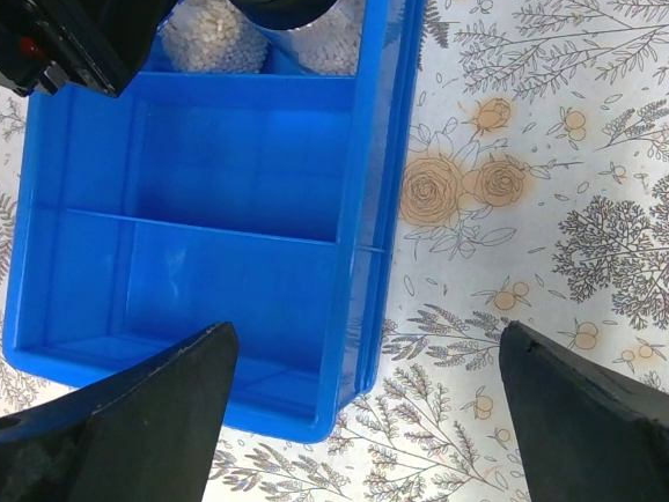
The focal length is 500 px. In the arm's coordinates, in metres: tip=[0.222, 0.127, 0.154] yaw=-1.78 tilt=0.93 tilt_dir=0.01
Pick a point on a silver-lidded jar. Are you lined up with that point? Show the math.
Silver-lidded jar: at (307, 17)
Spot straight below the gripper: (442, 306)
Gap right in the picture ≈ -0.042 m
Gap up in the picture ≈ 0.129 m
Picture right, in the arm's axes = (cos(yaw), sin(yaw)) = (cos(-1.78), sin(-1.78)) = (-0.208, -0.978)
Picture up, in the arm's axes = (-sin(yaw), cos(yaw)) = (0.978, -0.208)
Move = gap right × picture right + gap up × picture up = -0.042 × (-0.208, -0.978) + 0.129 × (0.978, -0.208) = (0.135, 0.014) m
New position = tip + move = (0.222, 0.127) + (0.135, 0.014) = (0.357, 0.141) m
Length of the move = √(0.135² + 0.014²) = 0.136 m
Lined up (within 0.02 m)? 0.136 ≥ 0.02, so no
